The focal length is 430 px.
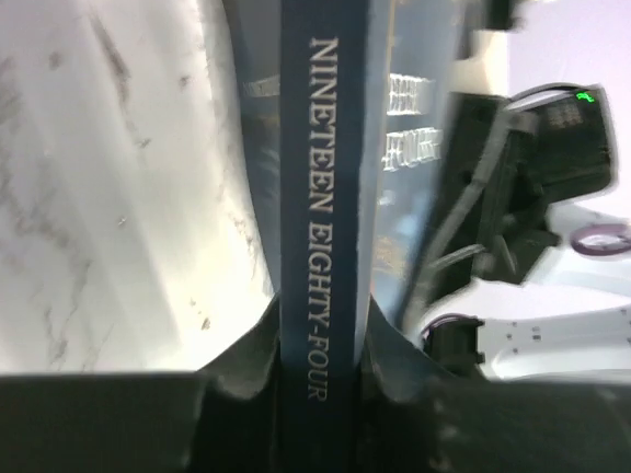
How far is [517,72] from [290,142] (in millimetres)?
698

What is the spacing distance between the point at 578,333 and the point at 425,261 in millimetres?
358

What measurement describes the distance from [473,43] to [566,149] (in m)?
0.098

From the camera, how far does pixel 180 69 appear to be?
10.60 inches

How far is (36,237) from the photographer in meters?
0.184

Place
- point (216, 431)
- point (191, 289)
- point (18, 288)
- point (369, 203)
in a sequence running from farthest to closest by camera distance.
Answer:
point (191, 289)
point (18, 288)
point (369, 203)
point (216, 431)

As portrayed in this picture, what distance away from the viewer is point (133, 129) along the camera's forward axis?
234mm

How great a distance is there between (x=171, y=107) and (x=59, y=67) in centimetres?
6.9

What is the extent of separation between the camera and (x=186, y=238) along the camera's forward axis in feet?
0.879

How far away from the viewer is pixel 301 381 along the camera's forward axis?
0.083 m

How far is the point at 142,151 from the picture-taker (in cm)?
23.9

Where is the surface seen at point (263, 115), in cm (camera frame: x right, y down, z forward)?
(-3.8, -9.0, 32.0)

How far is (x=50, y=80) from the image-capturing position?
0.194 metres

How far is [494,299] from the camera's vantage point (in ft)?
2.625

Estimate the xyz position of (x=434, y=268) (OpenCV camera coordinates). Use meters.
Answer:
(0.059, 0.016, 0.211)

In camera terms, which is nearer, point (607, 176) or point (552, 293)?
point (607, 176)

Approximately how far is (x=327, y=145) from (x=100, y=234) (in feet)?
0.584

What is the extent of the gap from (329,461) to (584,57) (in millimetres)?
724

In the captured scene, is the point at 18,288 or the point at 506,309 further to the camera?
the point at 506,309

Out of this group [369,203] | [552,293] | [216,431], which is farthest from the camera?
[552,293]

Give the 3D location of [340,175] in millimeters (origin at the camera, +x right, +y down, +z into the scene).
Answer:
(4, -10, 71)

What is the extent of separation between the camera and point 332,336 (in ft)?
0.261

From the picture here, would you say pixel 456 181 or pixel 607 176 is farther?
pixel 607 176
